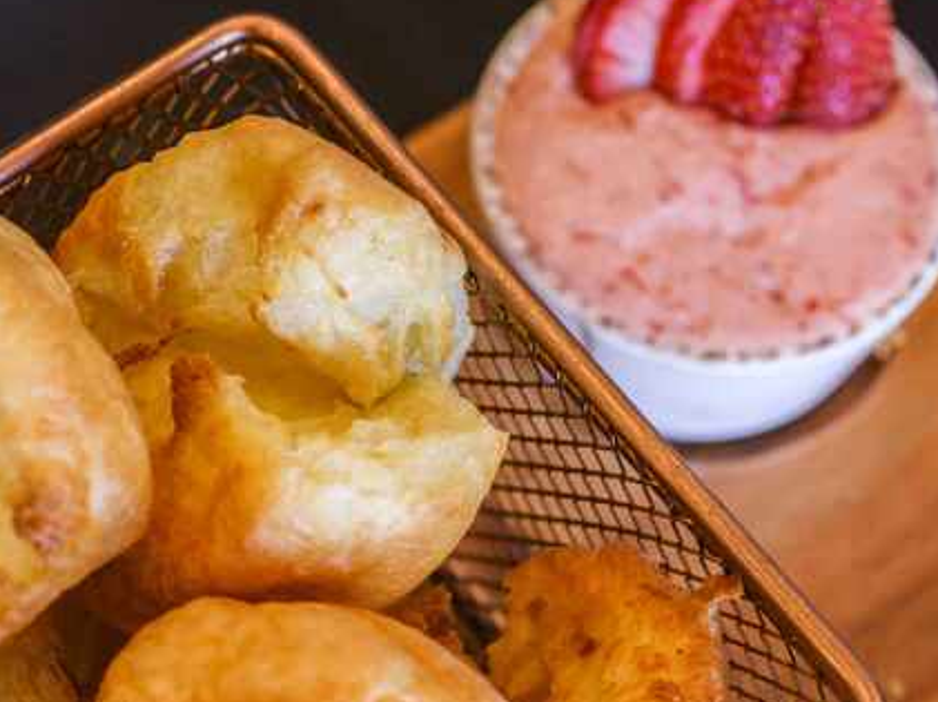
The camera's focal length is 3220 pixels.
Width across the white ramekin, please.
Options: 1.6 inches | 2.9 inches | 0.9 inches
2.9 inches
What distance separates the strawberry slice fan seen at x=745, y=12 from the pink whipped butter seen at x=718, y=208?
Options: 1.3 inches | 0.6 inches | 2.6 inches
1.3 inches
